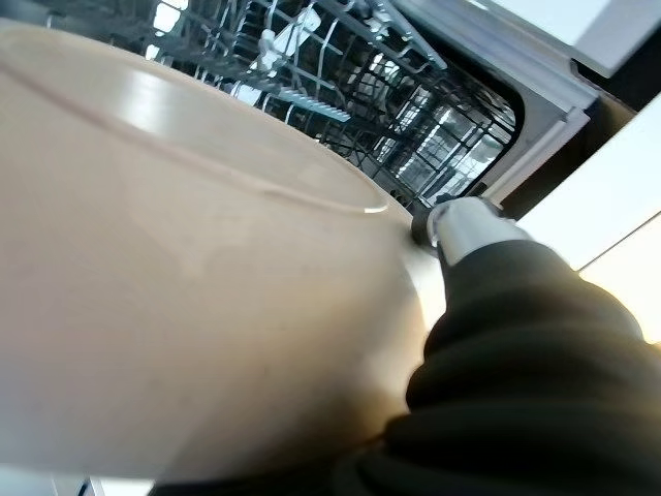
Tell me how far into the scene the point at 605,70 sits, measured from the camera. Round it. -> Estimated at 20 cm.
